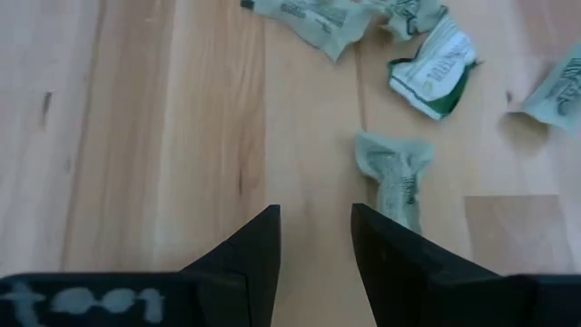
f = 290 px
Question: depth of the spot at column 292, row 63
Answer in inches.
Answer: 5.5

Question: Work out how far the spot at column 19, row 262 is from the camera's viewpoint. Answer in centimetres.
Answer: 10.9

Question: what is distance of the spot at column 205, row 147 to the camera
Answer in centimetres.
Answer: 12.6

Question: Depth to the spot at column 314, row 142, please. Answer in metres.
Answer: 0.131

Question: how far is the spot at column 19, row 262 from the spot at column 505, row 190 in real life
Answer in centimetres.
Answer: 20.1

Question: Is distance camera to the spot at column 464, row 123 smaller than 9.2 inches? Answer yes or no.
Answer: Yes

